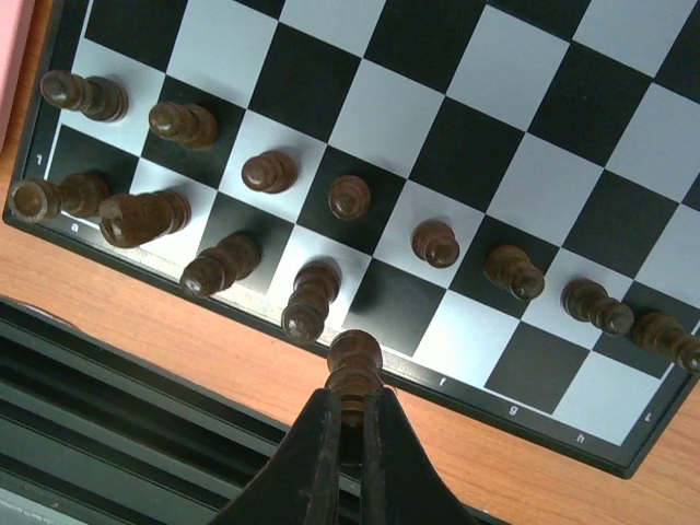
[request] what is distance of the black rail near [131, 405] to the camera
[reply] Around 0.220 meters.
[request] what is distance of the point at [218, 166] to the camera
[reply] Around 0.159 meters.
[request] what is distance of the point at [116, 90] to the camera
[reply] Around 0.150 meters.
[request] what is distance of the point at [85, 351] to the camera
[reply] Around 0.221 meters.
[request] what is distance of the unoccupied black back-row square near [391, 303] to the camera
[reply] Around 0.167 meters.
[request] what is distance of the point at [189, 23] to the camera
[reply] Around 0.149 meters.
